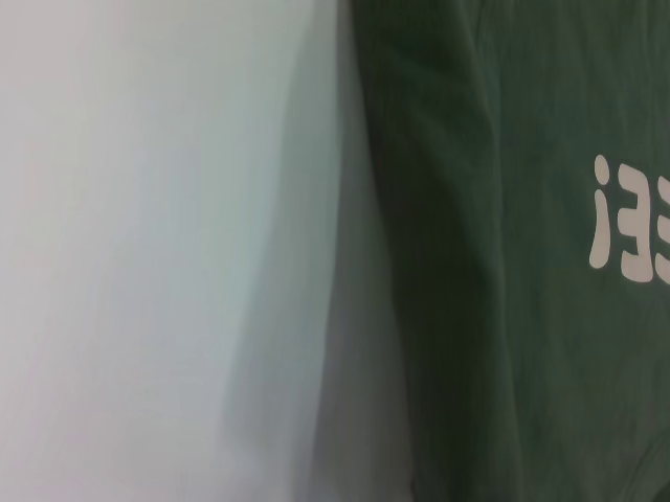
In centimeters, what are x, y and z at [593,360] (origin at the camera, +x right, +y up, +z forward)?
(10.8, -4.3, 26.3)

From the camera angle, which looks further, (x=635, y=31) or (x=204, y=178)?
(x=635, y=31)

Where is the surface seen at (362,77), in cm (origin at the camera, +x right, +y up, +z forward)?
(1.0, 5.3, 19.0)

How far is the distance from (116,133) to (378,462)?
0.383ft

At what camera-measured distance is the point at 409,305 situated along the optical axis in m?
0.183

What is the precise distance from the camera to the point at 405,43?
18.4 cm

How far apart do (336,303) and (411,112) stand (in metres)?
0.059

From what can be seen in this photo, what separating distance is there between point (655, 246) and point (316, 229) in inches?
8.21

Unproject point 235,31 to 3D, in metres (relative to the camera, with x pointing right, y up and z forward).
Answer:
(-0.024, 0.057, 0.163)

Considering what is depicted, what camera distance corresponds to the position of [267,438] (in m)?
0.164

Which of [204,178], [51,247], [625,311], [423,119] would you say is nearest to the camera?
[51,247]

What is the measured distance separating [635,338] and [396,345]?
0.493 ft

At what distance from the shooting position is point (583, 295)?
262mm

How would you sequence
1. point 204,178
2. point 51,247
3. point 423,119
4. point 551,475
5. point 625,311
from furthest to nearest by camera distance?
1. point 625,311
2. point 551,475
3. point 423,119
4. point 204,178
5. point 51,247

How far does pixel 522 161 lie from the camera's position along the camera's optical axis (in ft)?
0.784

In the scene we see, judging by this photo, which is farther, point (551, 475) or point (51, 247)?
point (551, 475)

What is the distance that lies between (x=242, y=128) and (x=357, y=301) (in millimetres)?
60

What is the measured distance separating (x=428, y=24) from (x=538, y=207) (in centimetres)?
9.3

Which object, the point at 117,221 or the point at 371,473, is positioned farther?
the point at 371,473

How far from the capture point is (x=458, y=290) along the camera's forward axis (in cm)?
17.5

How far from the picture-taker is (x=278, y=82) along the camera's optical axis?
0.561ft

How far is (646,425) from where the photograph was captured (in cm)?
29.1

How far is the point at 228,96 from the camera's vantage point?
0.528ft
